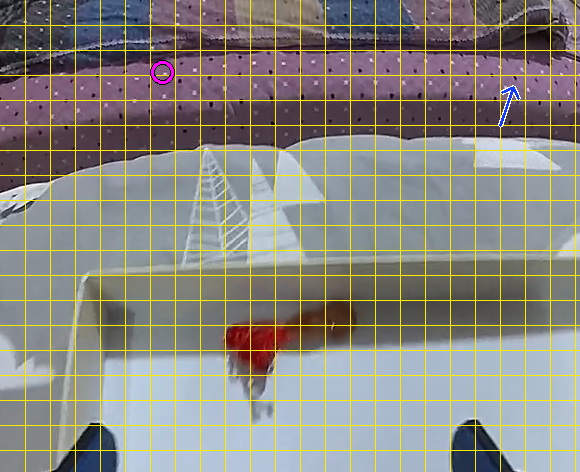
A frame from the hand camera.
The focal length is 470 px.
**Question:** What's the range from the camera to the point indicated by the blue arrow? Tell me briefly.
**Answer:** Somewhere near 821 mm.

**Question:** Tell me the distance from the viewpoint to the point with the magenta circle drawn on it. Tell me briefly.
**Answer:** 787 mm or so.

